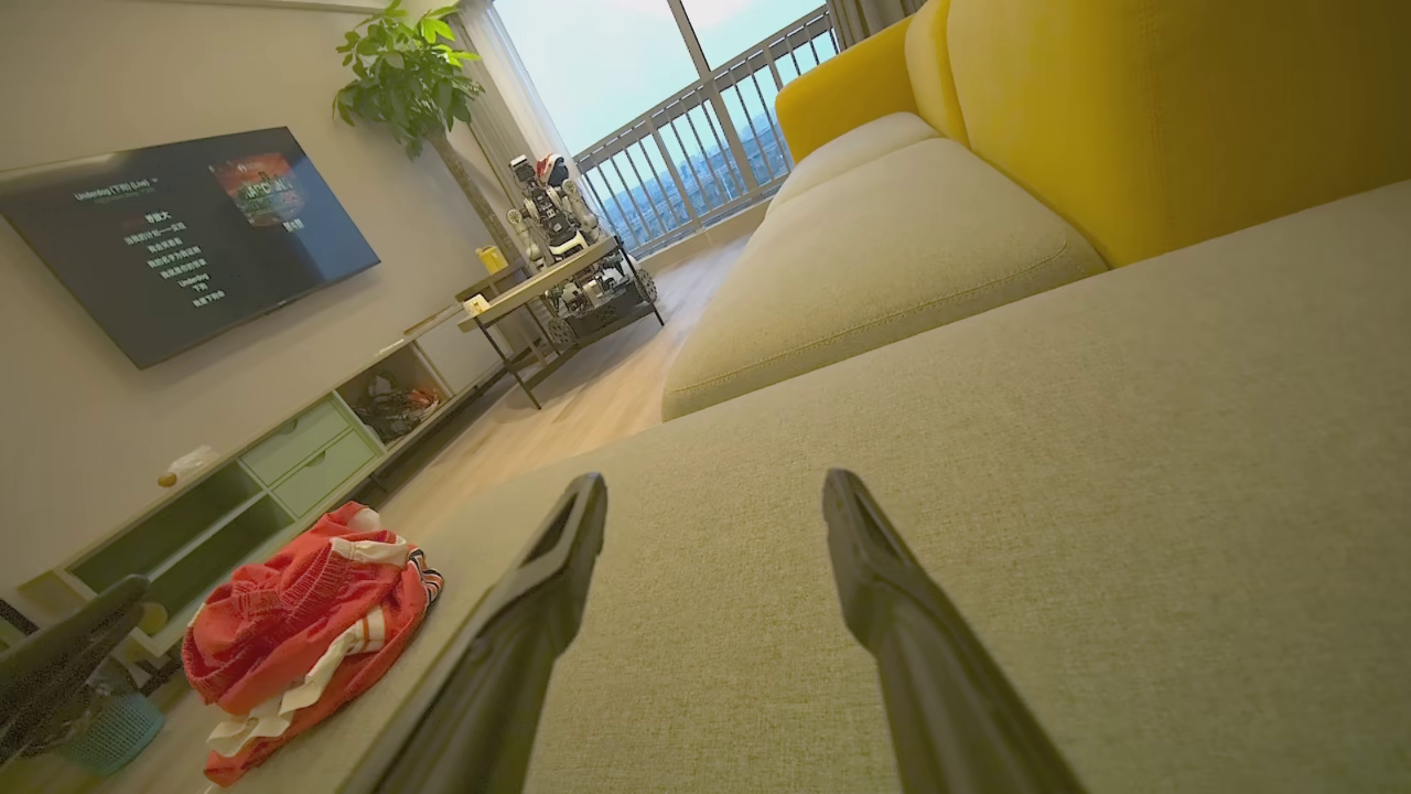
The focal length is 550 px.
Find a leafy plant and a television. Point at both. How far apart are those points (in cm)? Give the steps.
Leafy plant: pixel (407, 67), depth ≈ 299.1 cm
Television: pixel (187, 237), depth ≈ 210.9 cm
Offset in the image plane ≈ 134.8 cm
Depth offset = 299.1 - 210.9 = 88.2 cm
Distance = √(offset in the image plane² + depth offset²) = √(134.8² + 88.2²) = 161.1 cm
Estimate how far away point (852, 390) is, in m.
0.416
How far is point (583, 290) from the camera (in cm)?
320.0
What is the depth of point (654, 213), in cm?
422.3
